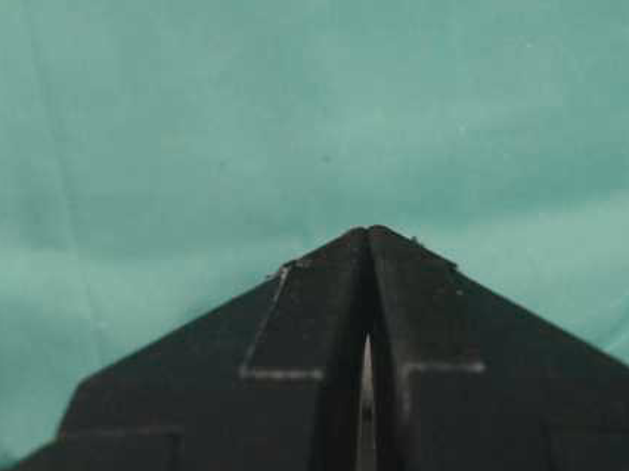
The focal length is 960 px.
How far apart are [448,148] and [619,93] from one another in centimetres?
6.7

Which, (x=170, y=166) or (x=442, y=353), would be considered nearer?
(x=442, y=353)

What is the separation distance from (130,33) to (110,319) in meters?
0.11

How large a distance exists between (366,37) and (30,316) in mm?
168

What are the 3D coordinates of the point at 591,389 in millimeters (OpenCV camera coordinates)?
(25, 14, 87)

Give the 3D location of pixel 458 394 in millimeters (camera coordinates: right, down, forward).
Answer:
(13, 14, 86)

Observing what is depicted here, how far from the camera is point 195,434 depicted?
81 millimetres

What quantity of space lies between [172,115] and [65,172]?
0.04 m

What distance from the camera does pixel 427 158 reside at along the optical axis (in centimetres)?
36.1

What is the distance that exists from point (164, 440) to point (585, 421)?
3.6 cm

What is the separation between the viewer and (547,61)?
34.9 cm

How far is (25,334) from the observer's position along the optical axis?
0.38m

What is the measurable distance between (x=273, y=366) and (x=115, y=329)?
0.989ft

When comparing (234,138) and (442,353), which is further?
(234,138)

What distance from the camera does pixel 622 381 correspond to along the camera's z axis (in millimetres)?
88

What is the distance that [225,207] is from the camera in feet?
1.20

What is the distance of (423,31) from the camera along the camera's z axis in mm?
344

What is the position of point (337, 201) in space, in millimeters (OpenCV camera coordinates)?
(9, -13, 366)

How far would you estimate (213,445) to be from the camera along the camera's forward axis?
0.261 ft

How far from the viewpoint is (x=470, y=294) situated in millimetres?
112
